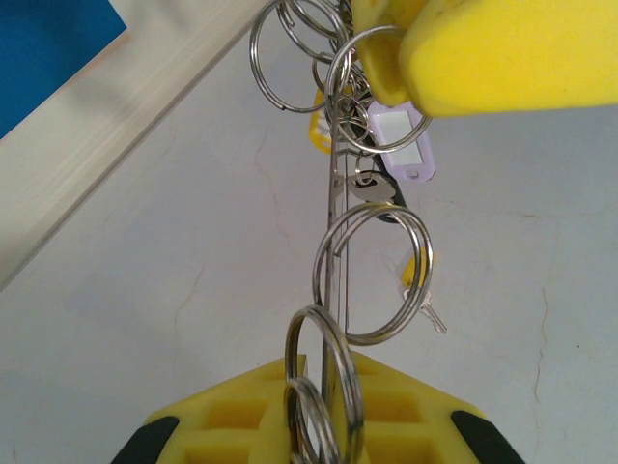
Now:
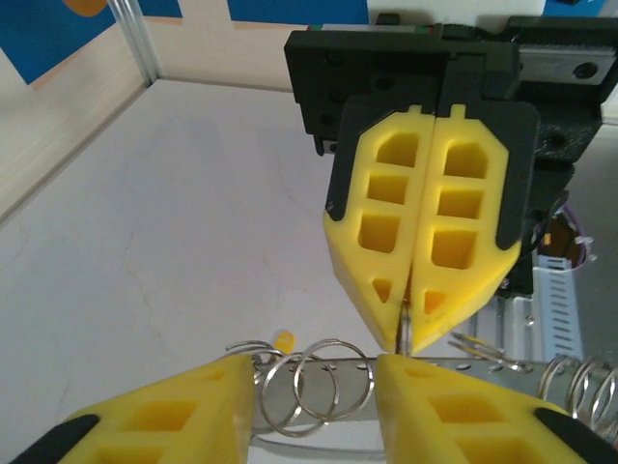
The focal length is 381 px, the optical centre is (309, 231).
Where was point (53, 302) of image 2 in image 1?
[192, 195]
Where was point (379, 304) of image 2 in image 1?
moved
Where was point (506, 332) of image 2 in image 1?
out of view
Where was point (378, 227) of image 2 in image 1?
out of view
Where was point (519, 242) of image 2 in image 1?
moved
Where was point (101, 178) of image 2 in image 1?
[240, 81]
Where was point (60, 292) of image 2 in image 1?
[198, 187]
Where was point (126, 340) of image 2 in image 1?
[254, 237]
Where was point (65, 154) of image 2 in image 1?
[208, 60]
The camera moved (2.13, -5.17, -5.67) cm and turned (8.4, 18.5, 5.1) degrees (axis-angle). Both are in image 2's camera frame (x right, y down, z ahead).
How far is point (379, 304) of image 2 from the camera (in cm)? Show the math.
In image 1: it moved, so can't triangulate
Depth ≈ 9.8 cm
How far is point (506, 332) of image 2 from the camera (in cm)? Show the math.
In image 1: out of view, so can't triangulate
Depth ≈ 43.7 cm
